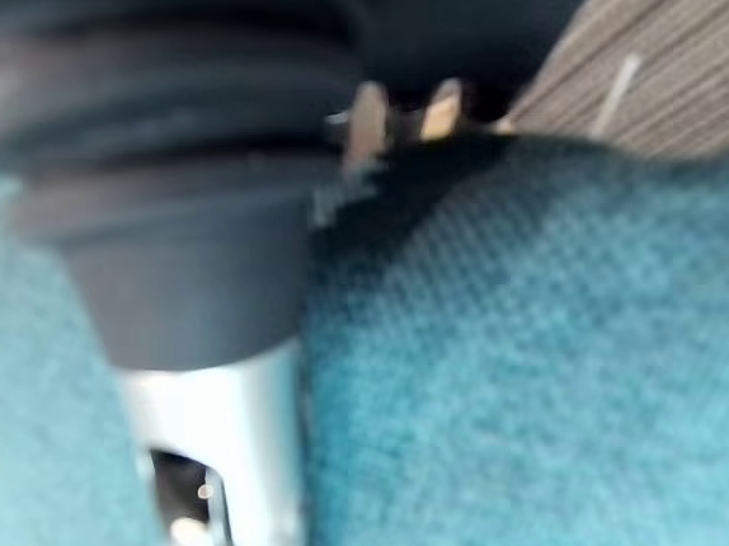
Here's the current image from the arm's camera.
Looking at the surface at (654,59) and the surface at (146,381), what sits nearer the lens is the surface at (146,381).
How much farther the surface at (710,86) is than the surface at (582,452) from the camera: 436 mm.
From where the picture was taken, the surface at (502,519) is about 76 mm away.
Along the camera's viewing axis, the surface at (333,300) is 76 mm out.
